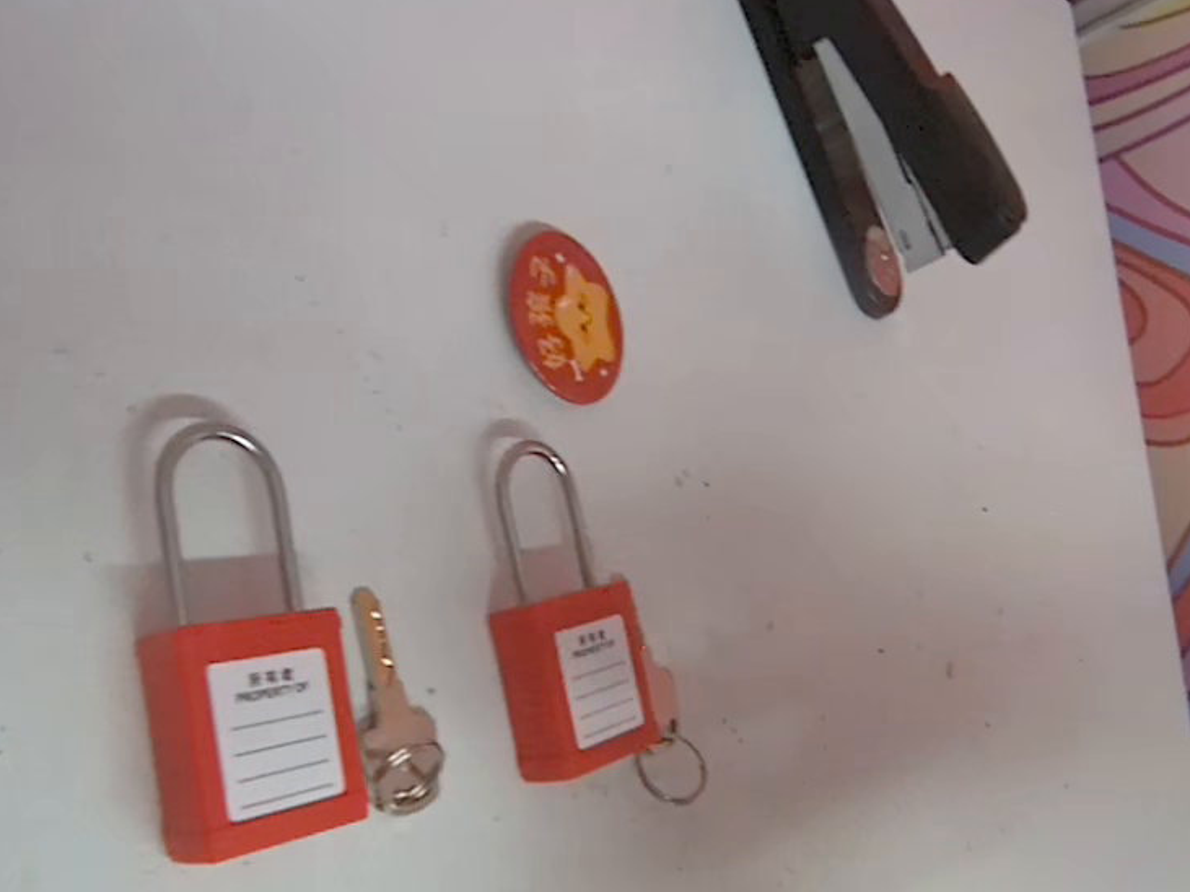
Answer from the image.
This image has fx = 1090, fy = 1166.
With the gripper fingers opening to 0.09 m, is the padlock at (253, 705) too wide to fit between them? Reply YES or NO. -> NO.
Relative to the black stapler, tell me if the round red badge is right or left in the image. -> Left.
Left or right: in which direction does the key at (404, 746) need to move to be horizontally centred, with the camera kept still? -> Right.
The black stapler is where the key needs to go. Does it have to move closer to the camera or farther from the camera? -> Farther.
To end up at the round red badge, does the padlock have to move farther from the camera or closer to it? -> Farther.
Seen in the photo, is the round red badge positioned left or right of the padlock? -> Right.
